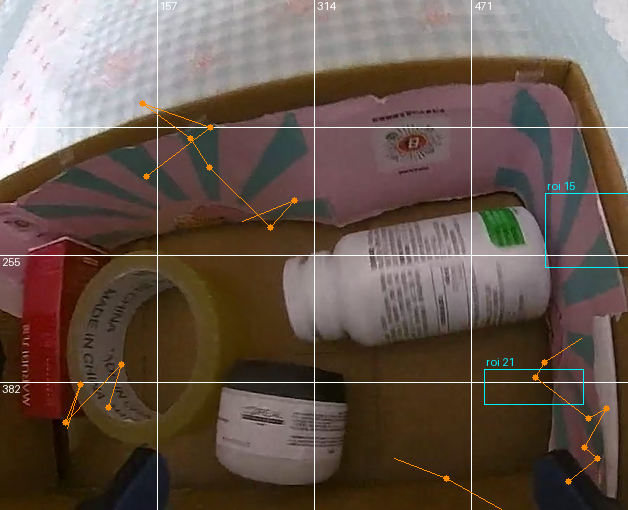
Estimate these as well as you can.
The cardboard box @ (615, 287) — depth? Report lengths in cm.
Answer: As far as I can tell, the cardboard box @ (615, 287) is 9.9 cm from the camera.
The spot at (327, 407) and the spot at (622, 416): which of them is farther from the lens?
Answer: Of the pair the spot at (327, 407) and the spot at (622, 416), the one farther out is the spot at (327, 407).
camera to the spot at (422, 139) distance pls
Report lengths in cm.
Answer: In camera coordinates, the spot at (422, 139) has a depth of 15.5 cm.
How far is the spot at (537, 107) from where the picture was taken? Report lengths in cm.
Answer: In camera coordinates, the spot at (537, 107) has a depth of 12.9 cm.
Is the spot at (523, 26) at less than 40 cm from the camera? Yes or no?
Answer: yes
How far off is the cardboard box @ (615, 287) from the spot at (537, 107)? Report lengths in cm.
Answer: The real-world distance between the spot at (537, 107) and the cardboard box @ (615, 287) is approximately 6.8 cm.
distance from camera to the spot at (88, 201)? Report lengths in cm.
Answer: The depth of the spot at (88, 201) is 19.4 cm.
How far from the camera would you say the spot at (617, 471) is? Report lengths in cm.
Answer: The image puts the spot at (617, 471) at a depth of 8.8 cm.
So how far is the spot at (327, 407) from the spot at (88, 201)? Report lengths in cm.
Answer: The segment joining the spot at (327, 407) and the spot at (88, 201) has a length of 15.1 cm.
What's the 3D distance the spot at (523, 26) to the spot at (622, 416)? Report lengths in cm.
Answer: From the spot at (523, 26) to the spot at (622, 416) it is 23.6 cm.
